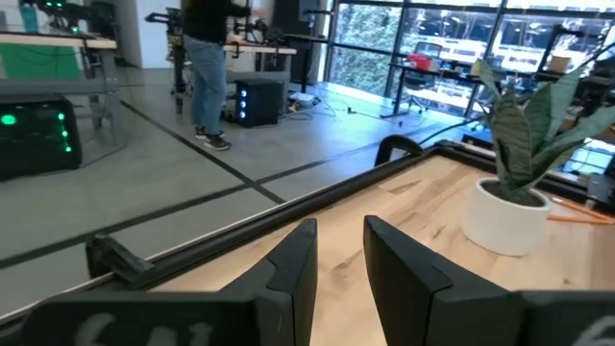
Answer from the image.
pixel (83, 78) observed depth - 253 cm
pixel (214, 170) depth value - 256 cm
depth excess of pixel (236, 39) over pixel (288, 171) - 65 cm
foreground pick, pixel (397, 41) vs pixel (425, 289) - pixel (425, 289)
